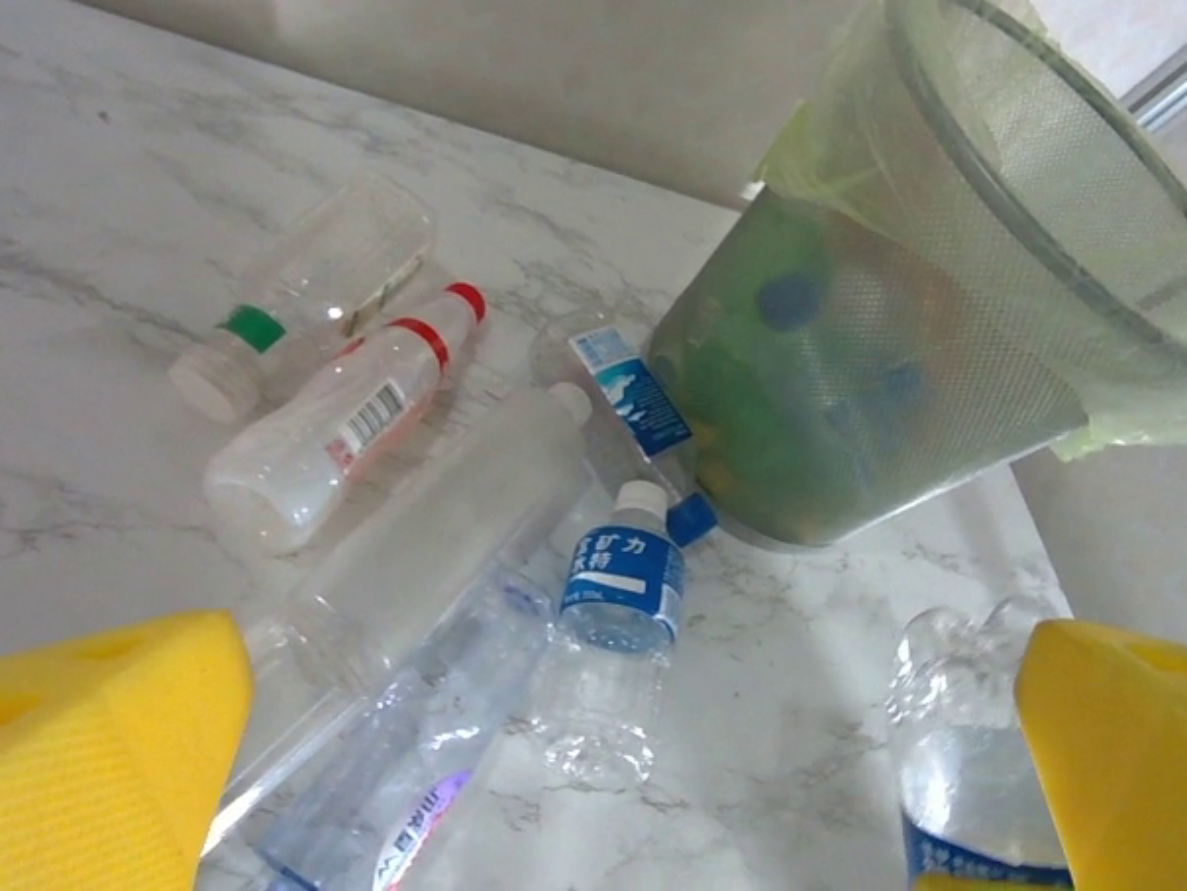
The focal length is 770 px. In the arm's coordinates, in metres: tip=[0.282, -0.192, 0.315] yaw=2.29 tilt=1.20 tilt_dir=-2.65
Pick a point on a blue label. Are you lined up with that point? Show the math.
Blue label: at (620, 566)
Spot straight below the gripper: (262, 852)
Error right in the picture: about 0.134 m
Error up in the picture: about 0.138 m
Picture right, in the arm's axes = (cos(yaw), sin(yaw)) = (cos(2.29), sin(2.29)) = (-0.659, 0.752)
Picture up, in the arm's axes = (-sin(yaw), cos(yaw)) = (-0.752, -0.659)
Move = error right * picture right + error up * picture up = 0.134 * (-0.659, 0.752) + 0.138 * (-0.752, -0.659) = (-0.192, 0.010) m
New position = tip + move = (0.282, -0.192) + (-0.192, 0.010) = (0.090, -0.182) m
Length of the move = sqrt((-0.192)^2 + 0.010^2) = 0.192 m
Lined up (within 0.02 m)? 0.192 >= 0.02, so no
